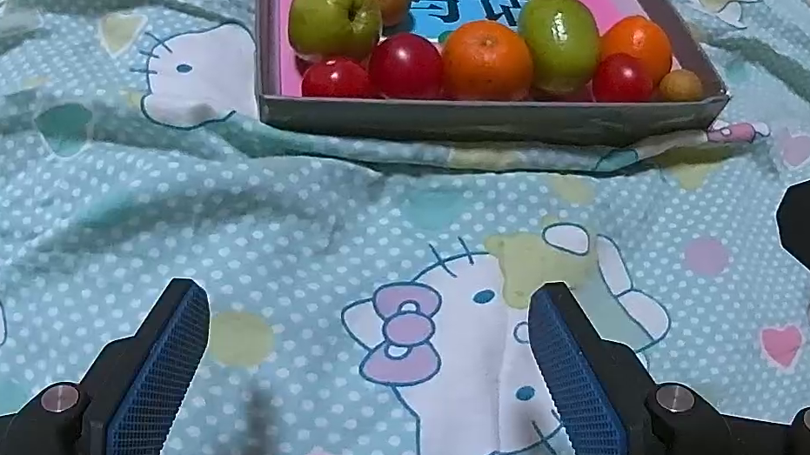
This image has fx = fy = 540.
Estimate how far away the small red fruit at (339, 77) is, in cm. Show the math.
True span ≈ 2.6 cm
Edges: (302, 77), (369, 77)
Span in pixels = 369 - 302 = 67 px
Distance = focal length × true span / span in pixels = 540 × 2.6 / 67 = 21.0 cm
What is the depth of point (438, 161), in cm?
20.9
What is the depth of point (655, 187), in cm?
23.4
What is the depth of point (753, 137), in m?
0.24
